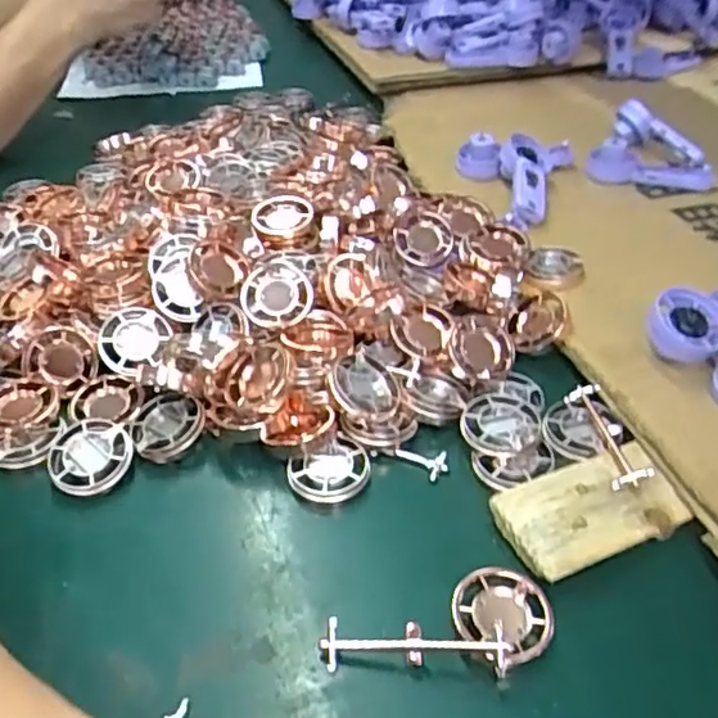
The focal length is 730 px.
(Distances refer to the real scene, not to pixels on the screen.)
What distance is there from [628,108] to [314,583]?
476 millimetres

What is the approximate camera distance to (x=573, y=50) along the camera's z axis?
0.72 m

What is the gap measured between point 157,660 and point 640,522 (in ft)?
0.69

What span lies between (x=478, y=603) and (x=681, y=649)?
8.3 cm

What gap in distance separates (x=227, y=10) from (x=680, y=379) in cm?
79.1

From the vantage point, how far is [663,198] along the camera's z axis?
54.6 cm

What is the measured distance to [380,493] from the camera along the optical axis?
1.169 ft

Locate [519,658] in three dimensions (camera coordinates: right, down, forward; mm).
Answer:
(61, 113, 275)

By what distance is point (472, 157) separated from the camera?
0.57 m

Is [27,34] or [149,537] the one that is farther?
[27,34]

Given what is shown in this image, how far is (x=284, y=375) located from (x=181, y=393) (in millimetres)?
57

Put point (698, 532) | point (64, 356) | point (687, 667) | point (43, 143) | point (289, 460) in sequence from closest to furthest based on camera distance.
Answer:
point (687, 667)
point (698, 532)
point (289, 460)
point (64, 356)
point (43, 143)

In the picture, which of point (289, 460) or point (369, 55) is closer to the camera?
point (289, 460)

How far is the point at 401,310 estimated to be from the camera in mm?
408

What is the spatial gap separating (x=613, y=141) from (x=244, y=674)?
474 millimetres

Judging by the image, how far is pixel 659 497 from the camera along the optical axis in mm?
328

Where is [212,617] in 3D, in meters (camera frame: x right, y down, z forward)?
(-0.060, 0.107, 0.301)

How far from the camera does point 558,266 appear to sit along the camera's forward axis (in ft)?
1.50

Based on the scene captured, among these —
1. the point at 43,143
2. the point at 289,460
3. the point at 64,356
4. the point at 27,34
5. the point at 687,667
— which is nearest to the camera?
the point at 687,667

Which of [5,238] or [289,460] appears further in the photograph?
[5,238]

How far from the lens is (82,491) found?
13.67 inches

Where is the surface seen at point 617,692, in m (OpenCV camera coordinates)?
(0.099, 0.128, 0.279)

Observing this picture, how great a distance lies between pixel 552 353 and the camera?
0.42 metres
